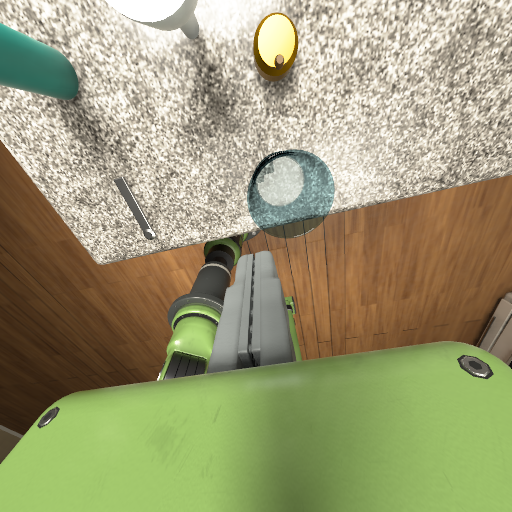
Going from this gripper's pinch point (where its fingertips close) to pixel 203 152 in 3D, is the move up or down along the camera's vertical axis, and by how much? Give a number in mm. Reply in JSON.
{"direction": "up", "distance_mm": 170}

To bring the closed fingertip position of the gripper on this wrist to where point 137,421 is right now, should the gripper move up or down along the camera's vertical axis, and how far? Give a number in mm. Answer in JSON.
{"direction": "down", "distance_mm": 38}

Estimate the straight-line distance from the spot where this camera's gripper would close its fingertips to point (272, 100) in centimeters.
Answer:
26.8

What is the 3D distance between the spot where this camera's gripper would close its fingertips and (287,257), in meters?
1.364

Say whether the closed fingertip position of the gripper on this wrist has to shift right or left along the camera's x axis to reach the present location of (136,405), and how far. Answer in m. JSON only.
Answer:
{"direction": "left", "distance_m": 0.030}

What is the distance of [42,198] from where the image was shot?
126.8 centimetres

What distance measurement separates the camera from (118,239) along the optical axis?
0.400 m

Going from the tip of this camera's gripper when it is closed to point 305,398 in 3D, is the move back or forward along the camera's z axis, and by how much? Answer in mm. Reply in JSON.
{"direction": "back", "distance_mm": 109}

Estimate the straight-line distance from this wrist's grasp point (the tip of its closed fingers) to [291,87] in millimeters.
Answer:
279

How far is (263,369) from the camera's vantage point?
1.79 inches

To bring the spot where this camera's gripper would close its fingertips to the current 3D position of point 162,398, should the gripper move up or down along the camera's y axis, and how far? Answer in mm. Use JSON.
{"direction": "down", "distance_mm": 35}

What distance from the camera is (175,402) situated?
0.140ft

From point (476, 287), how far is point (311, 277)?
1422mm

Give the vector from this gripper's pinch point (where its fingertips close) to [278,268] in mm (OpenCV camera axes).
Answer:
(179, 103, 1394)

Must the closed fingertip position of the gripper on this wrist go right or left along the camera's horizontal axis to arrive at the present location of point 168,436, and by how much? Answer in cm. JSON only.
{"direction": "left", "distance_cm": 1.9}

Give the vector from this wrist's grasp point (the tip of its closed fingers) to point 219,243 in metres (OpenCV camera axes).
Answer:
(-0.147, -0.048, 0.615)

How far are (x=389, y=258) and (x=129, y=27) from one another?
1757 mm

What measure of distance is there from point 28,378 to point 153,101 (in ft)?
12.583

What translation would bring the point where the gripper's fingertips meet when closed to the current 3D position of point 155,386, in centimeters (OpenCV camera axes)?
(-2.7, 3.5, -9.8)

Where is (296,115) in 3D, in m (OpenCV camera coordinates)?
(0.062, -0.215, 0.293)
